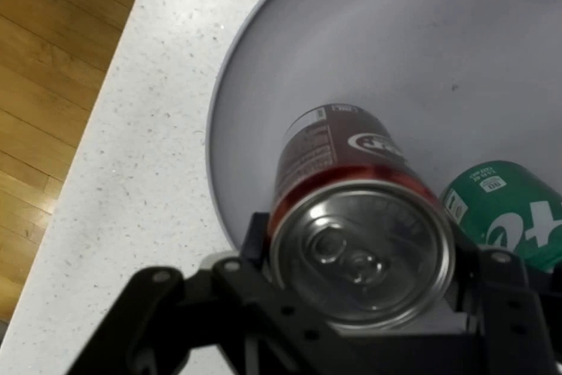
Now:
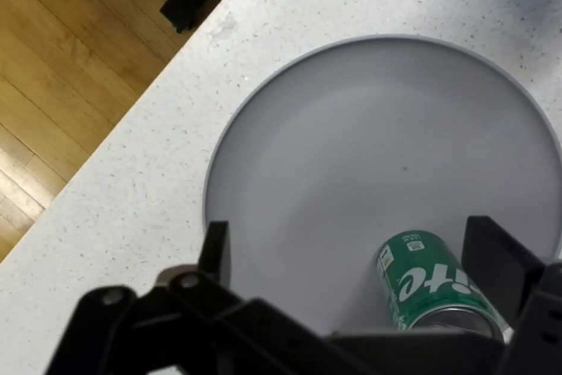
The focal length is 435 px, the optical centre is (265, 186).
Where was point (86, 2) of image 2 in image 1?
[51, 5]
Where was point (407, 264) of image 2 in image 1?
[489, 211]
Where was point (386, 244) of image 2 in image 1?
[451, 189]
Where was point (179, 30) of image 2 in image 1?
hidden
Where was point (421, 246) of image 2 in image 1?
[501, 183]
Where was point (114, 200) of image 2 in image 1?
[111, 217]
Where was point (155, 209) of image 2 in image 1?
[160, 215]
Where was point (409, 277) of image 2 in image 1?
[499, 230]
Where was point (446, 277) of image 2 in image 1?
[554, 219]
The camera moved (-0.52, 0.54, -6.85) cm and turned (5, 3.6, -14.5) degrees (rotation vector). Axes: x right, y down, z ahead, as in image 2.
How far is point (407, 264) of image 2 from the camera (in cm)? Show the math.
Same point in image 1: (489, 211)
Lens distortion: small
Corrected for the turn = (489, 211) rotated by (-5, -3.6, 14.5) degrees = (441, 299)
Parallax in y = 299 - 264 = 35 px
Pixels from centre = 299 - 186 = 113 px
Depth = (focal length * move down - pixels from centre * move ahead) / parallax = (435 * 0.54 - 113 * (-6.85)) / 35 = (234.9 - (-774.05)) / 35 = 1008.95 / 35 = 28.8 cm
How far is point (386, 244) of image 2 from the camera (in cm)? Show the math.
Same point in image 1: (451, 189)
Lens distortion: small
Corrected for the turn = (451, 189) rotated by (-5, -3.6, 14.5) degrees = (410, 269)
Parallax in y = 269 - 244 = 25 px
Pixels from centre = 269 - 186 = 83 px
Depth = (focal length * move down - pixels from centre * move ahead) / parallax = (435 * 0.54 - 83 * (-6.85)) / 25 = (234.9 - (-568.55)) / 25 = 803.45 / 25 = 32.1 cm
